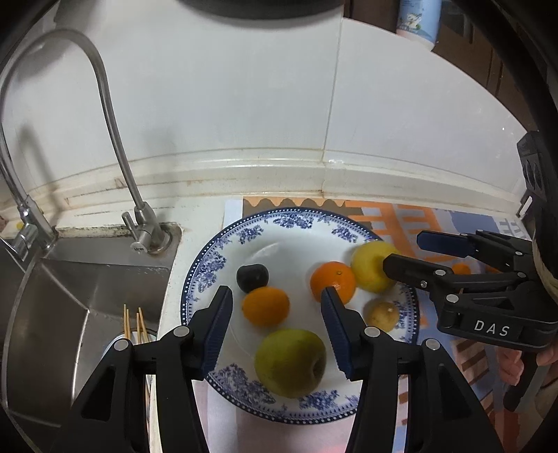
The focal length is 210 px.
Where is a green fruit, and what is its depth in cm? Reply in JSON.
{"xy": [289, 362], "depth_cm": 10.9}
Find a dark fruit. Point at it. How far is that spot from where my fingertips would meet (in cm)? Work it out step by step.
Where the fingertips would meet: at (276, 292), depth ≈ 13.1 cm
Dark fruit: at (250, 277), depth ≈ 17.5 cm
Forward = object depth − fingertip depth = 17.5 − 13.1 = 4.4 cm
Right of the fingertips ≈ -2.1 cm
Down from the fingertips ≈ -0.1 cm
Total distance = √(forward² + right² + down²) = √(4.4² + (-2.1)² + (-0.1)²) = 4.9 cm
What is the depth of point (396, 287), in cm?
18.4
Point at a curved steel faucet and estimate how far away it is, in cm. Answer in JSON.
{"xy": [150, 238], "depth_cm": 20.7}
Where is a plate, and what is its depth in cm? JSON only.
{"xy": [291, 241], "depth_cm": 22.7}
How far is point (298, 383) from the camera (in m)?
0.106
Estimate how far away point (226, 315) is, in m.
0.104
